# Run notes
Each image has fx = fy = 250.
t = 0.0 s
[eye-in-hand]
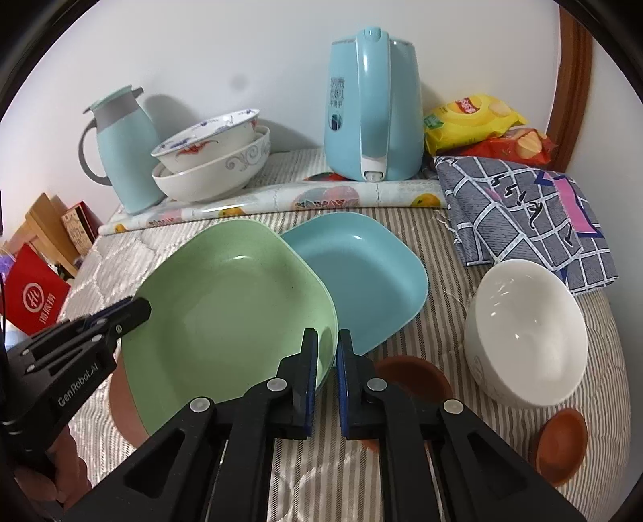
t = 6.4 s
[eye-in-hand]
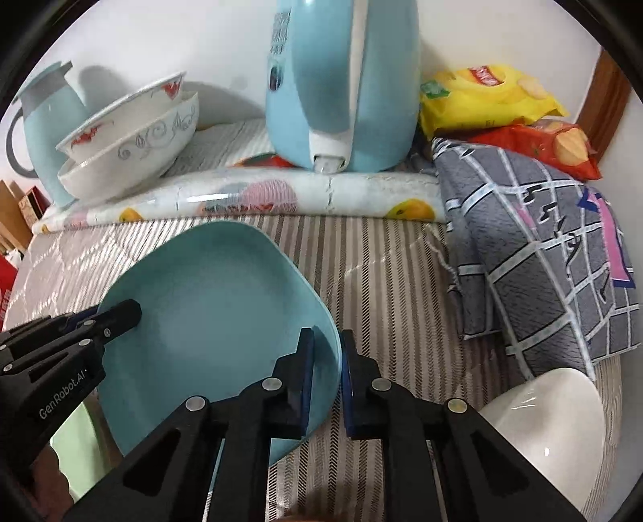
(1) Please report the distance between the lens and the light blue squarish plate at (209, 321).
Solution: Roughly 14.1cm
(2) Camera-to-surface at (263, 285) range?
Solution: Roughly 15.0cm
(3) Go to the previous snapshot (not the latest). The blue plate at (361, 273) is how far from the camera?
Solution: Roughly 23.4cm
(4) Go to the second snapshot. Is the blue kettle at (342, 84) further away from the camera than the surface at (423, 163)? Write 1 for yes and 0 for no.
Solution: 0
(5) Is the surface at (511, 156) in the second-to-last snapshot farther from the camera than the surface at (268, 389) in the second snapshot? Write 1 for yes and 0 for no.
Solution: 1
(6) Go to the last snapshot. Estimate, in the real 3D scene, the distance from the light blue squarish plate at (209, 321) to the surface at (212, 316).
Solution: Roughly 0.4cm
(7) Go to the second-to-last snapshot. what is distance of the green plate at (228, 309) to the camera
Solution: Roughly 17.2cm
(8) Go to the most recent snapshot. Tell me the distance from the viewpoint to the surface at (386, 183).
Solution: Roughly 16.5cm
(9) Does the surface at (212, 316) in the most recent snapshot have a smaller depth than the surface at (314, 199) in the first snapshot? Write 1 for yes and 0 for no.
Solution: 1
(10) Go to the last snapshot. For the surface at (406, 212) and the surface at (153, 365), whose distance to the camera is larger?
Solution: The surface at (406, 212)
